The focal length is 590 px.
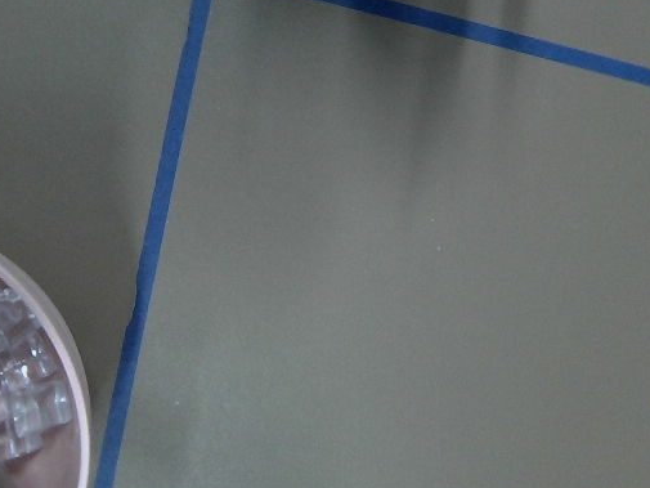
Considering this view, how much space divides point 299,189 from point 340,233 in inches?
1.38

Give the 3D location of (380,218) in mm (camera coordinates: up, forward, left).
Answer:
(15, 349, -32)

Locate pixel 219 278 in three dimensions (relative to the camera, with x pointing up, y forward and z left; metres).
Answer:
(-0.020, 0.337, 0.060)

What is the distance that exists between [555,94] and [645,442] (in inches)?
8.96

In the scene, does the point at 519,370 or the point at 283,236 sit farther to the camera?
the point at 519,370

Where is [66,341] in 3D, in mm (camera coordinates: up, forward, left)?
(-44, 263, 116)

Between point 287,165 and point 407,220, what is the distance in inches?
3.05

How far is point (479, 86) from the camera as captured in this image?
350 millimetres

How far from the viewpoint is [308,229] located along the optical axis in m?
0.343

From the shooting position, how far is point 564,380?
1.241 feet

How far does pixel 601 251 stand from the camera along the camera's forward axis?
373 millimetres

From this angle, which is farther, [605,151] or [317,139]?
[605,151]

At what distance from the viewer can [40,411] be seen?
298 mm

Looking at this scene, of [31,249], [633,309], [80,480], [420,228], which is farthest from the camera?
[633,309]

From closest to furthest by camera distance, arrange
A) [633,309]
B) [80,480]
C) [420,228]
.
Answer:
[80,480]
[420,228]
[633,309]

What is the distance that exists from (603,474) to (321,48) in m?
0.317

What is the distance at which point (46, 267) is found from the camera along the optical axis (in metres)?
0.320

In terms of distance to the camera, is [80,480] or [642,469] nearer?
[80,480]

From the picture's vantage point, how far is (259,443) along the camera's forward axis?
350 millimetres

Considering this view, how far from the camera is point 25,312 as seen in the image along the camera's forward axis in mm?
295

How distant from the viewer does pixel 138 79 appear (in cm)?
31.9

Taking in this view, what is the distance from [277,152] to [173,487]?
0.665 feet

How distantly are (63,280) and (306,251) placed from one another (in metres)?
0.136
